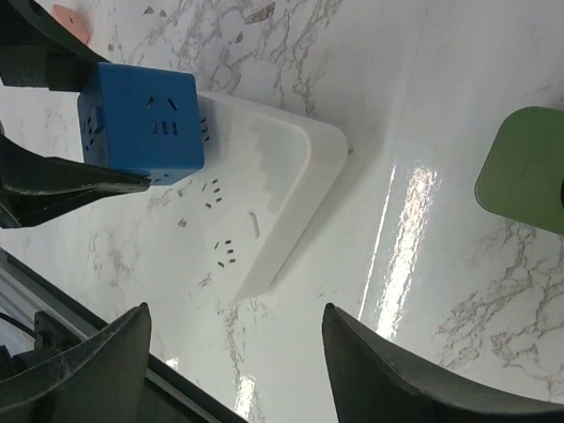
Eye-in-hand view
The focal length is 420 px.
To line up with the gripper, the pink block at (67,16) should be shifted sideways, as seen in the image, to the right.
As viewed by the camera, the gripper fingers sit, relative to the blue cube socket, on the right.
Sliding the pink block at (67,16) over to the blue cube socket would move it in the image in this vertical direction: down.
Camera depth of the pink block at (67,16) relative to the blue cube socket: farther.
